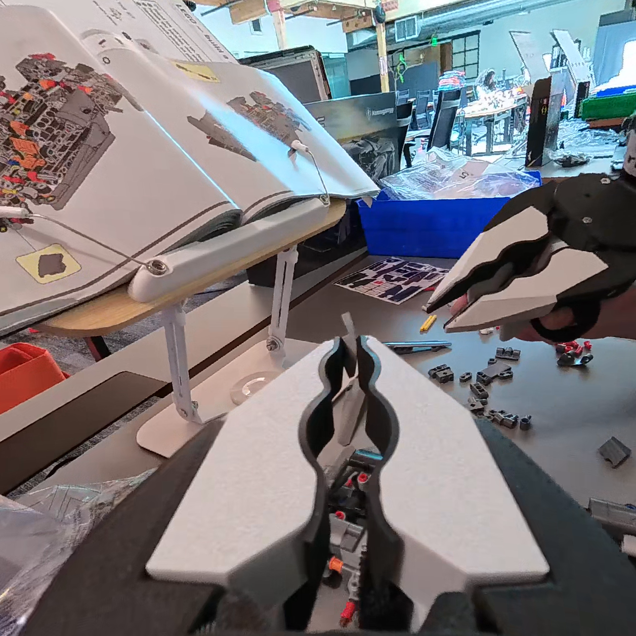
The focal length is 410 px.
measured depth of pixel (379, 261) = 78.9 cm.
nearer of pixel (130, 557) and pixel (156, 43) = Pixel (130, 557).
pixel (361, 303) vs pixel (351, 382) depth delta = 20.7 cm.
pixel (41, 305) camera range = 24.4 cm.
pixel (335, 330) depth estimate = 55.8 cm.
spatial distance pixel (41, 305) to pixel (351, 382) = 26.6 cm.
